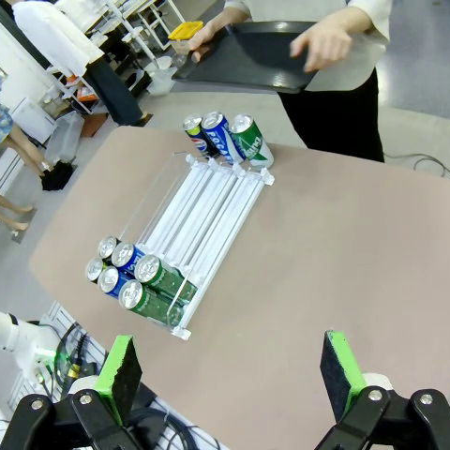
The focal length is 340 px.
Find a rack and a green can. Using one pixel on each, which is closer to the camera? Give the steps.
Rack: pixel (198, 202), depth ≈ 77.9 cm
Green can: pixel (136, 297), depth ≈ 54.5 cm
Comparison: 54.5 < 77.9
Answer: green can
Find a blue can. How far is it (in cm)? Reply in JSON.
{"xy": [215, 124], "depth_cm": 68.9}
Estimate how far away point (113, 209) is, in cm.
91.7
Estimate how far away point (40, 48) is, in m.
1.80
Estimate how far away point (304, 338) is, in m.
0.54
